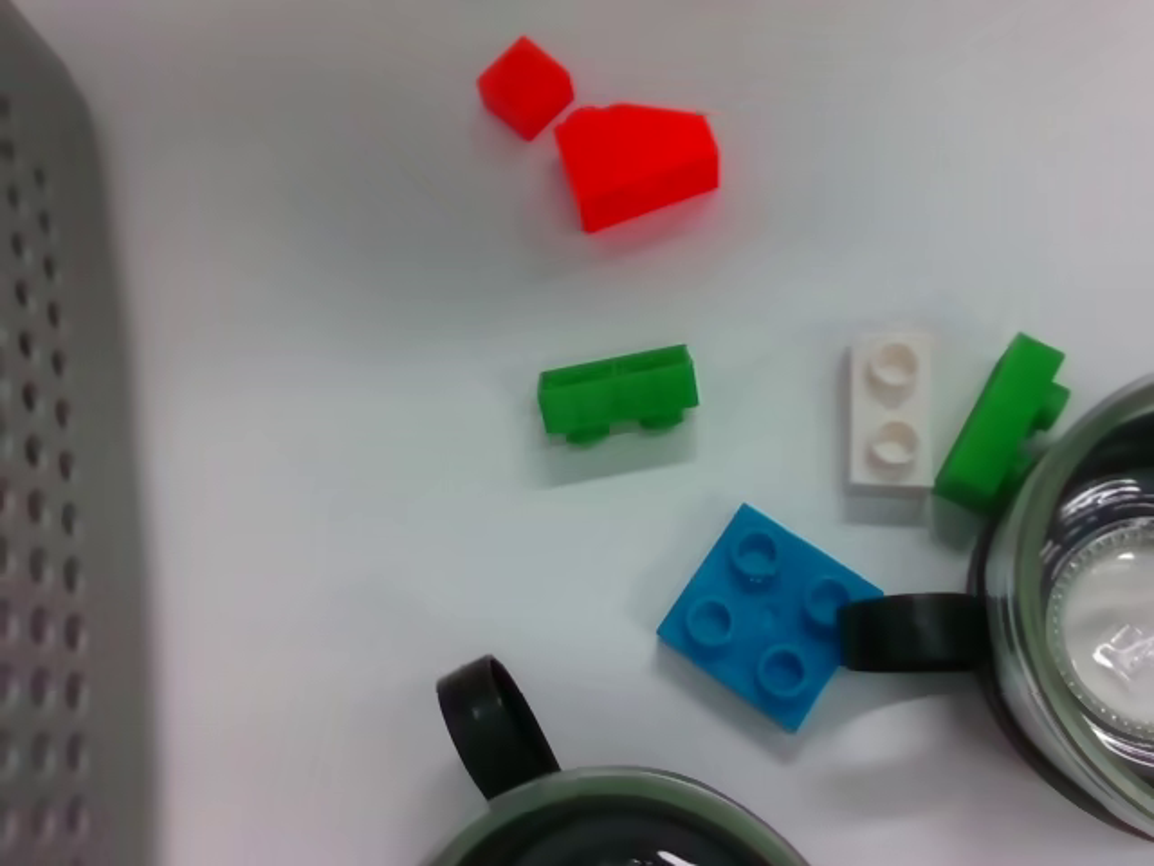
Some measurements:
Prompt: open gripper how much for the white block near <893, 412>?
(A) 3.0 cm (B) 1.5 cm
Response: B

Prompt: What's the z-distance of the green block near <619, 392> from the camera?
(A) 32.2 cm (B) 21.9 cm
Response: B

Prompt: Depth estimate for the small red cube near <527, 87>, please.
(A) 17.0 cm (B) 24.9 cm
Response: B

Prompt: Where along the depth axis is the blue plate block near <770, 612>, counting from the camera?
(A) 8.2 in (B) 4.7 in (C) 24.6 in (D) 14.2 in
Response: A

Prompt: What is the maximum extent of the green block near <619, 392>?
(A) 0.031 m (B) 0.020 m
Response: A

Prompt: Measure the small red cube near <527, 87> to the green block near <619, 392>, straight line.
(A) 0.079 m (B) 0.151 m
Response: A

